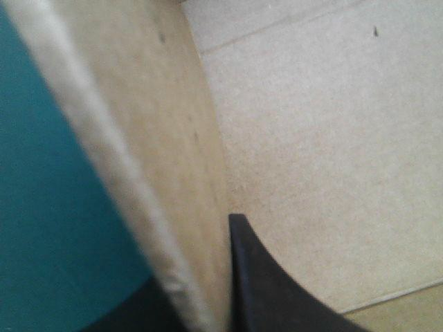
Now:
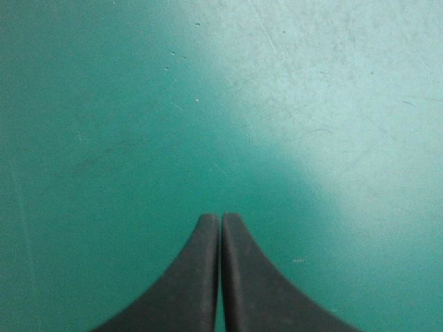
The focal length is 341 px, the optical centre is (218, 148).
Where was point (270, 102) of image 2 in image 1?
out of view
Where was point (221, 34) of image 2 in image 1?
out of view
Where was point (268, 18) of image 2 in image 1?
out of view
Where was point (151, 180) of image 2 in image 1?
out of view
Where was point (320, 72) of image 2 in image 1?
out of view
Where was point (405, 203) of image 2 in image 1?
out of view
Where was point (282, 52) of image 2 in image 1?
out of view
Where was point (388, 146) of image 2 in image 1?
out of view
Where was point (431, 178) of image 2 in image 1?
out of view
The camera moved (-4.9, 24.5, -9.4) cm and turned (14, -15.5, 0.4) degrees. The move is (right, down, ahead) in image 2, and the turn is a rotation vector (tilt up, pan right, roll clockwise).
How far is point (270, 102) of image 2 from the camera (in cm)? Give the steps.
Match in image 1: out of view, so can't triangulate
Depth ≈ 25.7 cm
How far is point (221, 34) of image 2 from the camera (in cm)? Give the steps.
Match in image 1: out of view, so can't triangulate
Depth ≈ 26.7 cm
